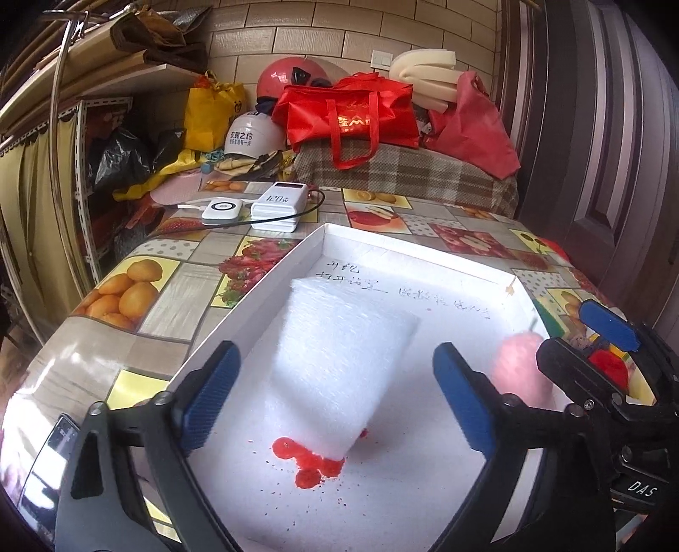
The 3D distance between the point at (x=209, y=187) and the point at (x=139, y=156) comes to 39.3 cm.
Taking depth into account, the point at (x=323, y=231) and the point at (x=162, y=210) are 66.4 cm apart.
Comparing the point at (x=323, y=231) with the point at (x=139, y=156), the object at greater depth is the point at (x=139, y=156).
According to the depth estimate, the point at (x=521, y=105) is 60.8 cm from the camera.
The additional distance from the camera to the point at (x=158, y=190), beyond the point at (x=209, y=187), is 17.1 cm.
